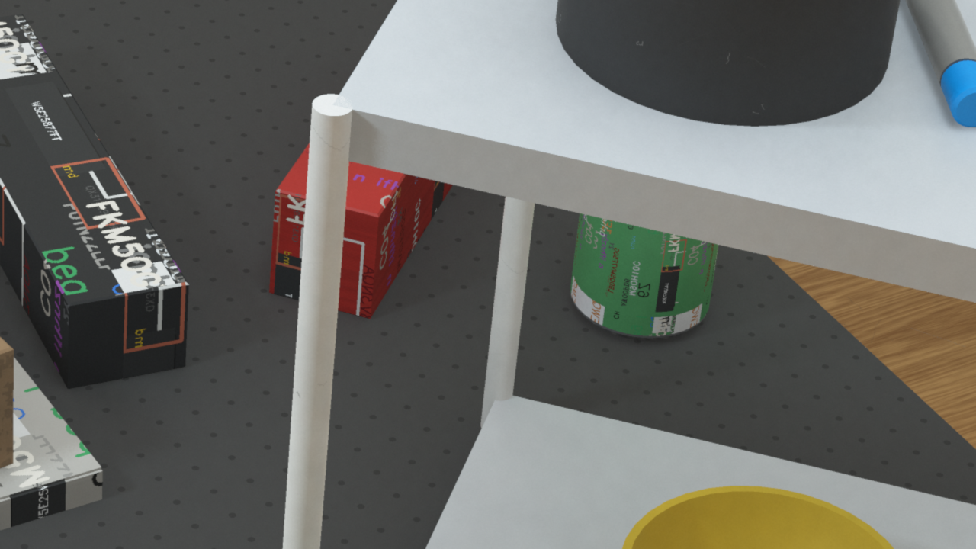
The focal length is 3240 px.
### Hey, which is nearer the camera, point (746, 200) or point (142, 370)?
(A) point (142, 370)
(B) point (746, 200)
B

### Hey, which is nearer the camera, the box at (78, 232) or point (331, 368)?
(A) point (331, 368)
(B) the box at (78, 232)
A

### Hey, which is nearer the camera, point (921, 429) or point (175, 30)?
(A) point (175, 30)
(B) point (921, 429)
B

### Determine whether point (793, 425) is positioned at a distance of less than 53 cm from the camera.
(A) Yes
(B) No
B

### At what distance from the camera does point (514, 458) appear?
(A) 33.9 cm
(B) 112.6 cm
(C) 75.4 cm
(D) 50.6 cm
B

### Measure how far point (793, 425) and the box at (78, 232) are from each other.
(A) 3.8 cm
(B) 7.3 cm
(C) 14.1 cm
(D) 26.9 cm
D

